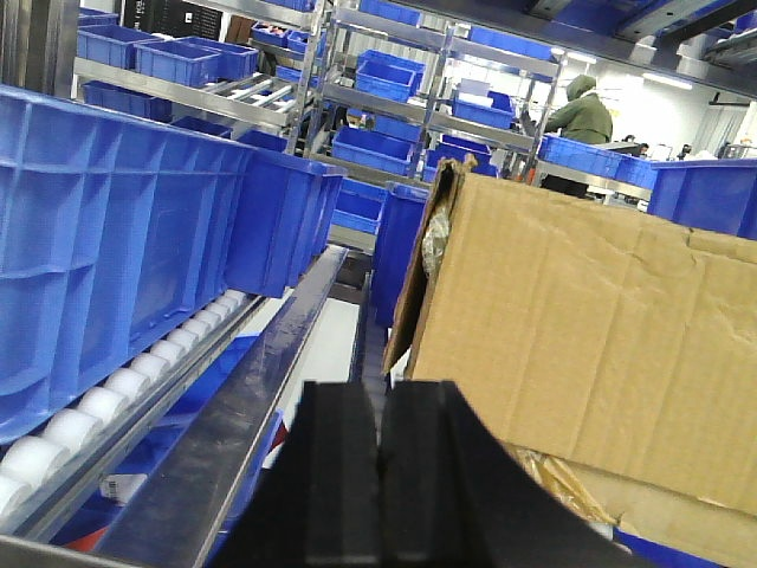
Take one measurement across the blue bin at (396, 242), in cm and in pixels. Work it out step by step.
Real size ~ 16.3 cm
Edge pixels: (380, 324), (408, 186)
Size in the image = sqrt((408 - 380)**2 + (324 - 186)**2) = 141 px
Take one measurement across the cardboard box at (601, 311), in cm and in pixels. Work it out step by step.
Real size ~ 15.2 cm
Edge pixels: (564, 458), (627, 209)
Size in the image = sqrt((627 - 564)**2 + (458 - 209)**2) = 257 px
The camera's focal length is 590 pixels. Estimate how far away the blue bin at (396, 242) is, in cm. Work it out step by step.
Distance from the camera = focal length * real size / size in the image = 590 * 16.3 / 141 = 68.2 cm
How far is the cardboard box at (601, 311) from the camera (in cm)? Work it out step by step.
Distance from the camera = focal length * real size / size in the image = 590 * 15.2 / 257 = 34.9 cm
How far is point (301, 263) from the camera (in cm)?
70.6
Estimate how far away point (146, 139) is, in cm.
34.2
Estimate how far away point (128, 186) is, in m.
0.341
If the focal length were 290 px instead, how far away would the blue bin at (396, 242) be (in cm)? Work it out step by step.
Distance from the camera = focal length * real size / size in the image = 290 * 16.3 / 141 = 33.5 cm
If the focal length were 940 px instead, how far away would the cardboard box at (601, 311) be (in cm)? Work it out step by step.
Distance from the camera = focal length * real size / size in the image = 940 * 15.2 / 257 = 55.6 cm
